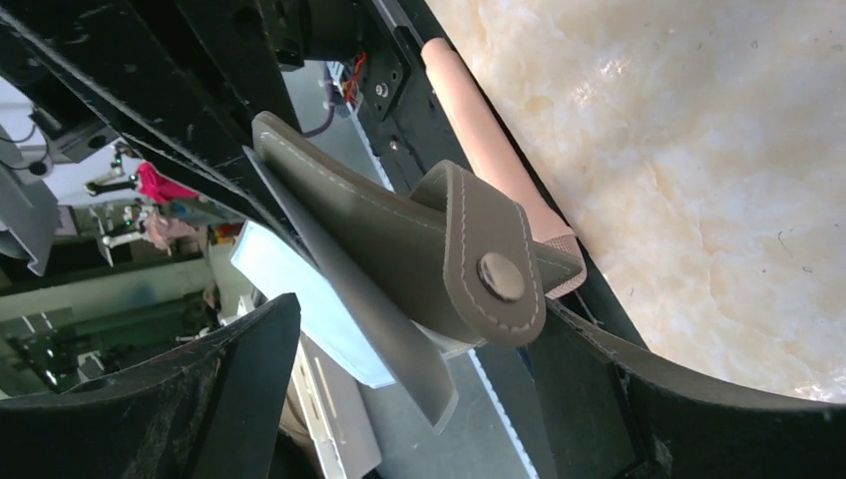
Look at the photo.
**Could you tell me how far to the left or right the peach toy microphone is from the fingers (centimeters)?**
right by 5.4 centimetres

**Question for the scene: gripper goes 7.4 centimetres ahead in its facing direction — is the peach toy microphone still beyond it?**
yes

